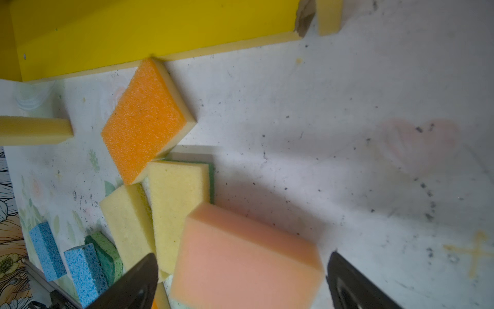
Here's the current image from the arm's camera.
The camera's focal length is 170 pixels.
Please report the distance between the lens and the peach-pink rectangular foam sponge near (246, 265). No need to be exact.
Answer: about 12 cm
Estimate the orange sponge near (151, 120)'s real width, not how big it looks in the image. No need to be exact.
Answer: about 7 cm
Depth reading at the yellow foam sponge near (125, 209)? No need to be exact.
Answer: about 21 cm
